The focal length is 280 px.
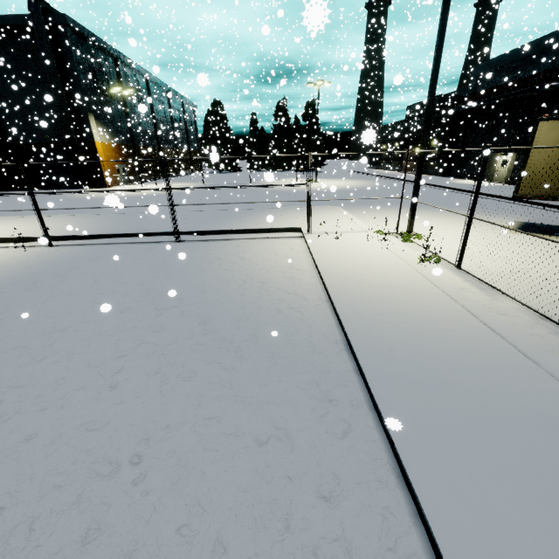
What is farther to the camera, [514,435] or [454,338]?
[454,338]

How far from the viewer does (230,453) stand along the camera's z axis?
308cm

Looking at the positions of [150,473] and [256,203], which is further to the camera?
[256,203]

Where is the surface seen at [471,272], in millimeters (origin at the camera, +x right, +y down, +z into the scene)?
(5161, -200, 7523)

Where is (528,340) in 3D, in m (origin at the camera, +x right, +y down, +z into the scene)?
(3.98, 0.97, 4.46)

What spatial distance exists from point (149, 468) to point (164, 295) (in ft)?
14.3

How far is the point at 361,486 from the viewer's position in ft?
8.99

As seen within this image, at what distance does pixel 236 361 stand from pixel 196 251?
6.26m

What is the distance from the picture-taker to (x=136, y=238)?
11.8m

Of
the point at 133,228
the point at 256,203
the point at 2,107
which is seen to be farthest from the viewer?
the point at 2,107

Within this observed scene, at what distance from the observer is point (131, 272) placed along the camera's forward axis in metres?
8.25

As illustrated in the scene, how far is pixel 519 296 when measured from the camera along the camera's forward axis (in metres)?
6.20

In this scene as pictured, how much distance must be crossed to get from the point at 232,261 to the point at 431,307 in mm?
5681

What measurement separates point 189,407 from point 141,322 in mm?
2668

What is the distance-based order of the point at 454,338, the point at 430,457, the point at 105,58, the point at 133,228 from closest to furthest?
the point at 430,457, the point at 454,338, the point at 133,228, the point at 105,58

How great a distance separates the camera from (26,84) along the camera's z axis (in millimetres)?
29016

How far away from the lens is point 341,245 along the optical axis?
31.2 ft

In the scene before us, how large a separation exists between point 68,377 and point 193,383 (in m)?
1.95

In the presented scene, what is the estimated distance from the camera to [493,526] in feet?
7.55

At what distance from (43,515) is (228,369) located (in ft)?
7.72

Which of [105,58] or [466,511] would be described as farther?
[105,58]

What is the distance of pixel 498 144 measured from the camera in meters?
27.1

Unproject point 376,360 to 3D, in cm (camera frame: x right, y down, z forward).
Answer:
(145, 121, 418)
